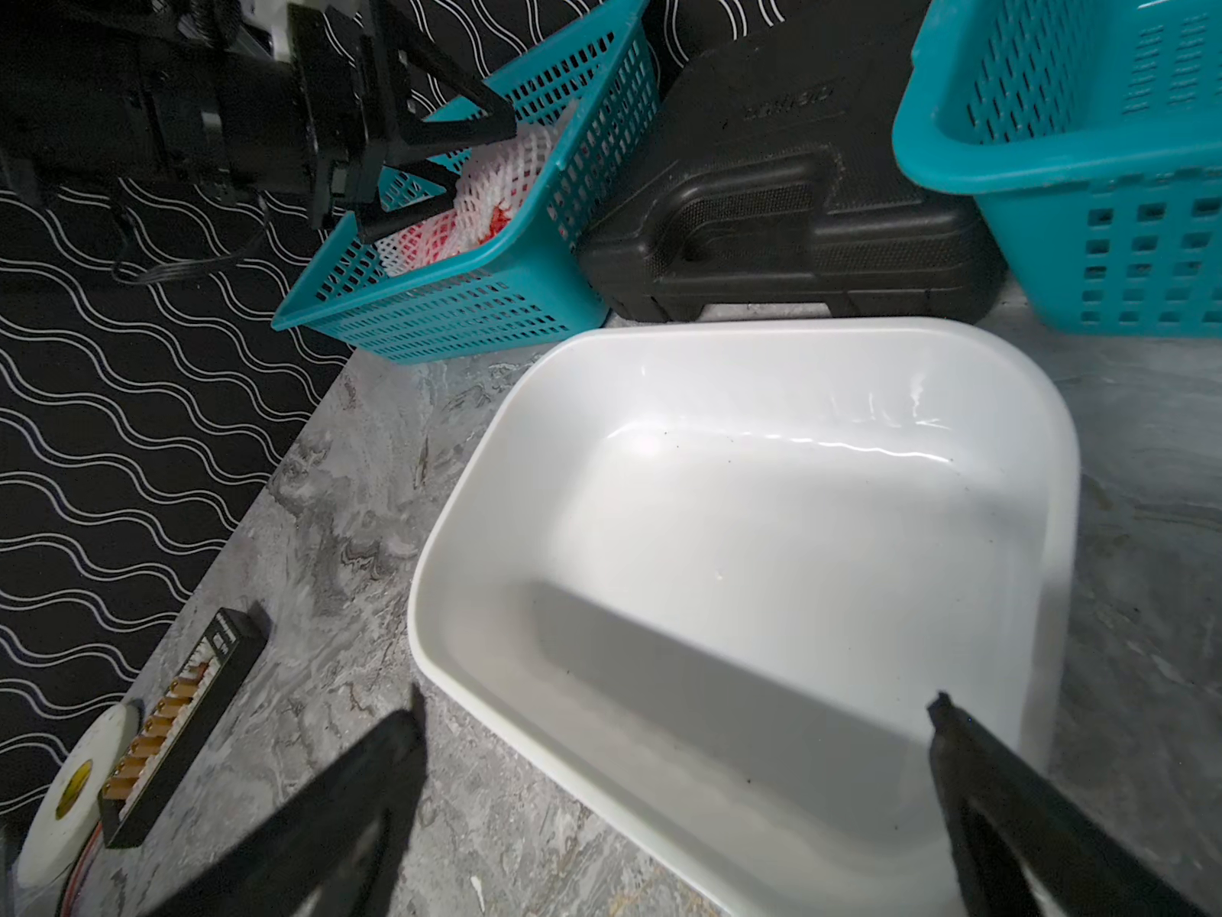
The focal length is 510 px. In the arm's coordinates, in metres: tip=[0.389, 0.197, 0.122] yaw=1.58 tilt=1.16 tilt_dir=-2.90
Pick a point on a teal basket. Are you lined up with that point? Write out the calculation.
Teal basket: pixel (1190, 154)
Spot straight below the gripper: (839, 795)
Offset right in the image ≈ 0.119 m
Offset up in the image ≈ 0.095 m
Image right, in the arm's axes = (cos(yaw), sin(yaw)) = (cos(1.58), sin(1.58)) = (-0.009, 1.000)
Image up, in the arm's axes = (-sin(yaw), cos(yaw)) = (-1.000, -0.009)
Move = offset right × image right + offset up × image up = 0.119 × (-0.009, 1.000) + 0.095 × (-1.000, -0.009) = (-0.096, 0.118) m
Goal = tip + move = (0.389, 0.197) + (-0.096, 0.118) = (0.293, 0.315) m
Distance to move = √((-0.096)² + 0.118²) = 0.152 m
Lined up (within 0.02 m)? 0.152 ≥ 0.02, so no
